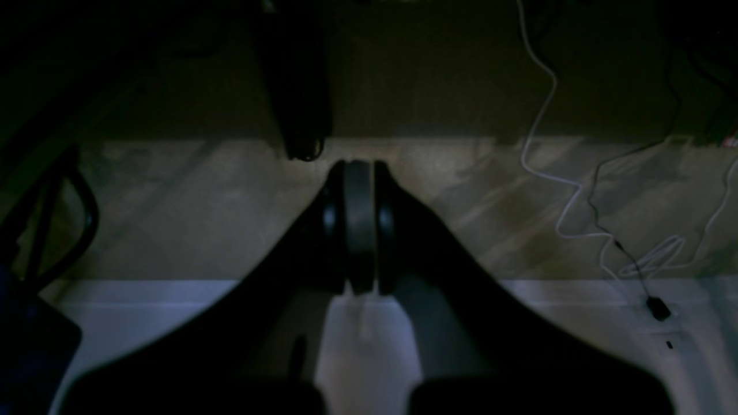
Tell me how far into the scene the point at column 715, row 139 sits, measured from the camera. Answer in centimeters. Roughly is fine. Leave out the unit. 76
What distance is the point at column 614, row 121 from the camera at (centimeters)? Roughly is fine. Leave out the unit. 72
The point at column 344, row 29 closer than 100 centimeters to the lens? yes
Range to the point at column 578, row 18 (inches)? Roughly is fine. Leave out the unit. 22
